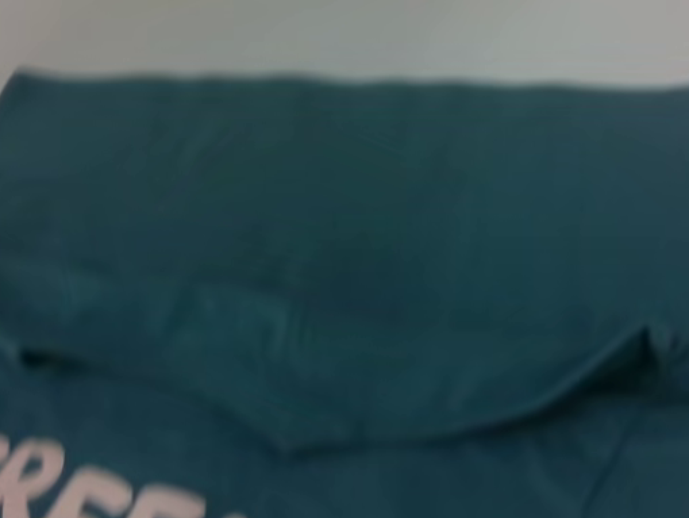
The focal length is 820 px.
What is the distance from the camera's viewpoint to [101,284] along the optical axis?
0.463 meters

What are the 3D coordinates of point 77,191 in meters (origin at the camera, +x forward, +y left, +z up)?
(0.542, 0.177, 0.045)

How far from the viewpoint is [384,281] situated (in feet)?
1.374

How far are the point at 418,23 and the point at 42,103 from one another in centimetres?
29.3

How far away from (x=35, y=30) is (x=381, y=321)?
51.3 cm

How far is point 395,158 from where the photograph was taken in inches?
19.30

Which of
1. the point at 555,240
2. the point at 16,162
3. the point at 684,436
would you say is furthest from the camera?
the point at 16,162

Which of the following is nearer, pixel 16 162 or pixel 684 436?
pixel 684 436

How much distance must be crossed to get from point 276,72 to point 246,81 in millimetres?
23

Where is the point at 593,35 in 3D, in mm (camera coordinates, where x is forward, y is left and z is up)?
(536, -160, 143)

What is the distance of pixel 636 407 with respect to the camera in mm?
334

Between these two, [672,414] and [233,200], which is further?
[233,200]

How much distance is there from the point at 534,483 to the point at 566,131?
0.227 m

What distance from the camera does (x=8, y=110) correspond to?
0.640m

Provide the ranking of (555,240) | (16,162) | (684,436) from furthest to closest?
(16,162)
(555,240)
(684,436)

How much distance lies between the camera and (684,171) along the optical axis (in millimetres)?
429

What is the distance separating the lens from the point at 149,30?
693 millimetres

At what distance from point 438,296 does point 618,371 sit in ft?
0.310

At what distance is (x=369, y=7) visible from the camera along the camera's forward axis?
0.637m

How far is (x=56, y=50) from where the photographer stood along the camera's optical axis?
2.313ft

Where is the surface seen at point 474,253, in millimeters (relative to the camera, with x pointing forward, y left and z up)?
(419, -67, 3)

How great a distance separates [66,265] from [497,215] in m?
0.252
